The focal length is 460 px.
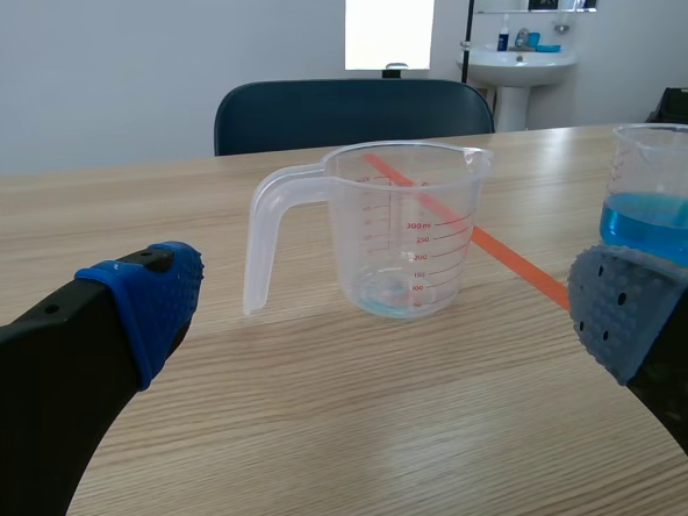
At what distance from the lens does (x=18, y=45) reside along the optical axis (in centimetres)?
125.0

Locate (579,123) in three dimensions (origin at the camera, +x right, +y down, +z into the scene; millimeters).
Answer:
(1197, -684, 2333)

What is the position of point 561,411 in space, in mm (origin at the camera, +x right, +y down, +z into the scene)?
(100, 71, 207)

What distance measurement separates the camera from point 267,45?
147.6 centimetres

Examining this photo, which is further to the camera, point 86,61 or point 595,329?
point 86,61

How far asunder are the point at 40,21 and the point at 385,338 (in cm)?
146.8

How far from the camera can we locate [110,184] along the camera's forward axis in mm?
509

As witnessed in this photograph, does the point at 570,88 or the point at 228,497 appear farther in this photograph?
the point at 570,88

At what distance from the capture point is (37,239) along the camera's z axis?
37.7 cm

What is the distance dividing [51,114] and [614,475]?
1610 millimetres

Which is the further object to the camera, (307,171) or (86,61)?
(86,61)

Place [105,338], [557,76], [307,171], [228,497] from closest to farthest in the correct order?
[105,338] < [228,497] < [307,171] < [557,76]

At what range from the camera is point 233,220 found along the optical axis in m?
0.414

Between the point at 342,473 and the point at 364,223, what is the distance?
0.396 feet

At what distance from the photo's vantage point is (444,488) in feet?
0.568

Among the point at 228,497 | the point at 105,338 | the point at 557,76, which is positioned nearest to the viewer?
the point at 105,338

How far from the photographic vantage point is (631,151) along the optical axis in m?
0.313

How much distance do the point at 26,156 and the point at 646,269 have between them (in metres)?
1.678

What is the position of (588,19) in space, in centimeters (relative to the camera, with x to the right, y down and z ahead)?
(112.5, -110.0, 211.6)

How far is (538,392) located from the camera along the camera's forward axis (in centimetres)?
21.9

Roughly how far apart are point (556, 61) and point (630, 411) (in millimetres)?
2349

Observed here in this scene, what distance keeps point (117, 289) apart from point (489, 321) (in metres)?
0.231

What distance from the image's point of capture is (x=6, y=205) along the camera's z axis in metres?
0.453
